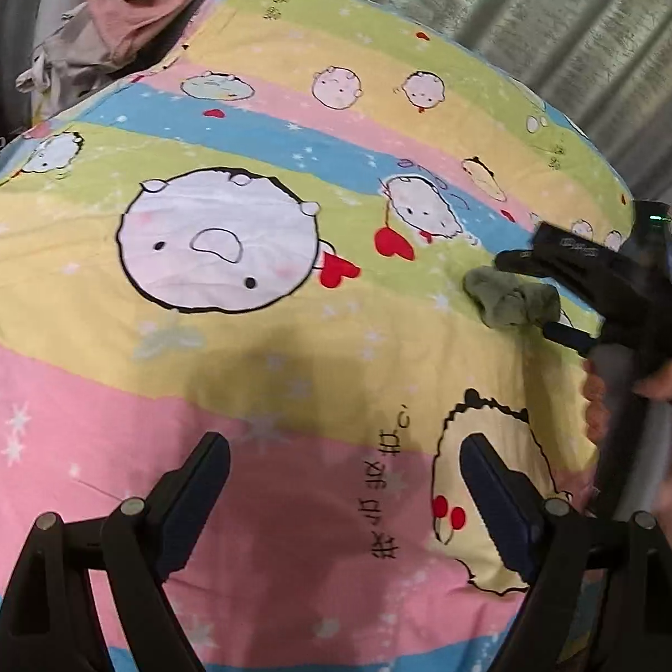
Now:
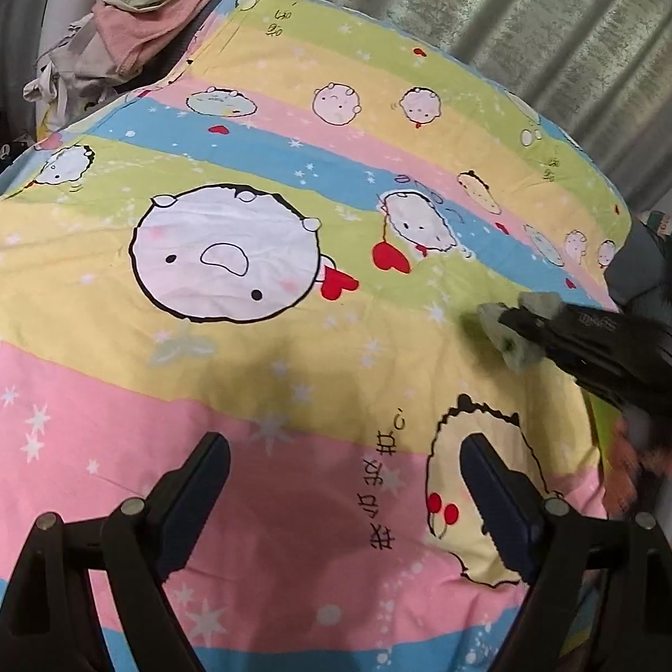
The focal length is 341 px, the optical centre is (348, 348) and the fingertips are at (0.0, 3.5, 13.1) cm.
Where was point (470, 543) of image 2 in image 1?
[477, 548]
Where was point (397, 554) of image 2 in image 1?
[400, 563]
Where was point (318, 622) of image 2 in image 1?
[315, 635]
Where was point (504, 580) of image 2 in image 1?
[512, 588]
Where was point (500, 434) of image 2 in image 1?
[508, 431]
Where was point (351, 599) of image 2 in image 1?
[350, 611]
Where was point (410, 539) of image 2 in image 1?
[414, 546]
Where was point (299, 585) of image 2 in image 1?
[295, 597]
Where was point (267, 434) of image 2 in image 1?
[259, 434]
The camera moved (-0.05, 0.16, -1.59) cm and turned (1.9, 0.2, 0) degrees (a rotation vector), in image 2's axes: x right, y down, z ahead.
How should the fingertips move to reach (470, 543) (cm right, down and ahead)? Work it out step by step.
Same point in image 1: (477, 548)
Lens distortion: too large to triangulate
Depth ≈ 18.3 cm
Right of the camera ≈ 7.9 cm
Down from the camera ≈ 12.6 cm
Offset = (right, down, depth) − fingertips = (7.9, 12.6, 18.3) − (0.0, 3.5, 13.1) = (7.9, 9.1, 5.2) cm
Between the fingers? no
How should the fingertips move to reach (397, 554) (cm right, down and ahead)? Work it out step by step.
Same point in image 1: (400, 563)
Lens distortion: too large to triangulate
Depth ≈ 15.5 cm
Right of the camera ≈ 2.6 cm
Down from the camera ≈ 10.9 cm
Offset = (right, down, depth) − fingertips = (2.6, 10.9, 15.5) − (0.0, 3.5, 13.1) = (2.6, 7.4, 2.4) cm
Between the fingers? no
